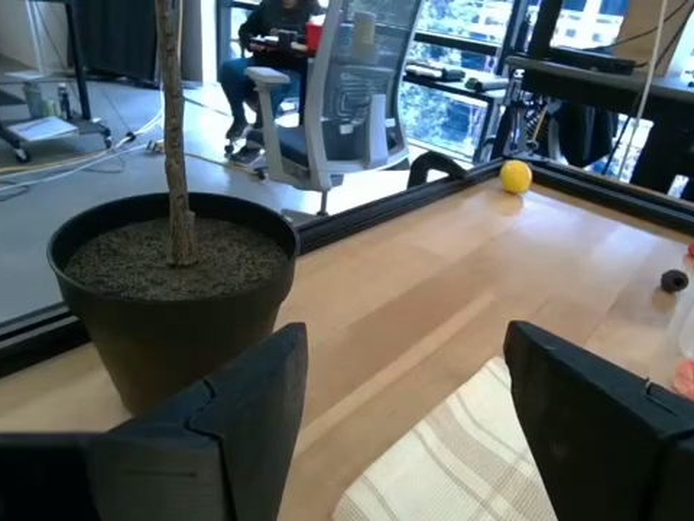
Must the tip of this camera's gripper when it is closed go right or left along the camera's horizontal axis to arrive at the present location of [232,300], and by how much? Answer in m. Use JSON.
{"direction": "left", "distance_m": 0.061}

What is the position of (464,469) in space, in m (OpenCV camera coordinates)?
(0.058, 0.103, 0.228)

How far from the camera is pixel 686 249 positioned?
1.873 feet

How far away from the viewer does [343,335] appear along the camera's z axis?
1.127 ft

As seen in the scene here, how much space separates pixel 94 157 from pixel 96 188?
50.8 cm

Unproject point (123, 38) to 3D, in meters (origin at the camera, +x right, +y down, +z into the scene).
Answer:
(-1.767, -1.755, 3.726)

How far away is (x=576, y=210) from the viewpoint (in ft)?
2.105

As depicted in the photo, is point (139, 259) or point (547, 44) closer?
point (139, 259)

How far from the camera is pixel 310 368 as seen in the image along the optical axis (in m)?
0.309

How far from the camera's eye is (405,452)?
229 millimetres

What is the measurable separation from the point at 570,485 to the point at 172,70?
0.208m

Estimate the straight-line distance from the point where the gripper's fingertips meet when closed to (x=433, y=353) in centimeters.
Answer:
23.8

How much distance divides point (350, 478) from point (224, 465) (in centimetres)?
20.0

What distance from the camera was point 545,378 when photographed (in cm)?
8.4

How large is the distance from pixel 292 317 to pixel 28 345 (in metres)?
0.168

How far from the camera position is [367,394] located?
0.295 metres

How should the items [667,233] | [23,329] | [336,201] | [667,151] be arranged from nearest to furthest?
[23,329]
[667,233]
[667,151]
[336,201]

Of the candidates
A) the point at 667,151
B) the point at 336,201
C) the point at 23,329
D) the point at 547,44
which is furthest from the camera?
the point at 336,201

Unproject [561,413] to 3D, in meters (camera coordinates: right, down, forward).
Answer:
(0.037, 0.026, 0.078)

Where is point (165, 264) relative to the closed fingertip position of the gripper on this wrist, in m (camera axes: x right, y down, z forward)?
(-0.101, -0.018, 0.122)

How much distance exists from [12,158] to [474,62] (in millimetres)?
3097

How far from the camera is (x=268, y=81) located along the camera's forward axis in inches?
61.37

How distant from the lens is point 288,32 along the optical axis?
2498 millimetres

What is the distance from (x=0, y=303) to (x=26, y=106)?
2052 mm

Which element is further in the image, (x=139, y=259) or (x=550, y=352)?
(x=139, y=259)

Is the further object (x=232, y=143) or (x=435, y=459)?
(x=232, y=143)

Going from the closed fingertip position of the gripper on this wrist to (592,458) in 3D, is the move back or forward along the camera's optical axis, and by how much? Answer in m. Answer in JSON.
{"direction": "back", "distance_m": 0.039}
